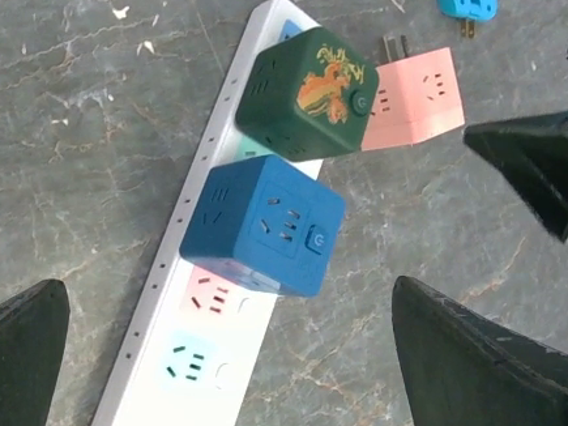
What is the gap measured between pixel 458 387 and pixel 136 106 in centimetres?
27.7

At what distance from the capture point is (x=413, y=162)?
49.0 centimetres

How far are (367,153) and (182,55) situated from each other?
0.173 meters

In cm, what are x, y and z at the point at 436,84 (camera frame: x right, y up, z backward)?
(10.9, 9.3, -41.8)

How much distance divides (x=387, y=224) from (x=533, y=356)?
37.6 centimetres

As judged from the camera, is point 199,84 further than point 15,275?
Yes

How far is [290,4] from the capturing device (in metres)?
0.373

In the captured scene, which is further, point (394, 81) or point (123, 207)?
point (394, 81)

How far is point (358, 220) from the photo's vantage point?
1.472ft

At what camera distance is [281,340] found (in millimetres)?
400

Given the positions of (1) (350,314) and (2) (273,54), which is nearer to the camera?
(2) (273,54)

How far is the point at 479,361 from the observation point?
0.325ft

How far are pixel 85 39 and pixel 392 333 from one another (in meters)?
0.323

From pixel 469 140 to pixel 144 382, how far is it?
0.222 m

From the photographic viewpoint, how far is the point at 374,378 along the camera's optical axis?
45.7cm

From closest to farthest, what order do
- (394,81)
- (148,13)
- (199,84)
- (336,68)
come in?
(336,68) → (148,13) → (199,84) → (394,81)

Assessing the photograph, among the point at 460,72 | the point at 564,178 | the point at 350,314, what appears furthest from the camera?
the point at 460,72

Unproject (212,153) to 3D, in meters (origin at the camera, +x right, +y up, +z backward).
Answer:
(-0.044, 0.036, -0.340)

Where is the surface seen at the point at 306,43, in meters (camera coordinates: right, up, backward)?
(0.011, 0.091, -0.307)

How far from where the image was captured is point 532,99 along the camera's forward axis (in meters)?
0.605

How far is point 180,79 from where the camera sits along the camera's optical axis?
0.355 metres

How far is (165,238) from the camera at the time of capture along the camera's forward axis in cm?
33.6

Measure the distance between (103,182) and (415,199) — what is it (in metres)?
0.275
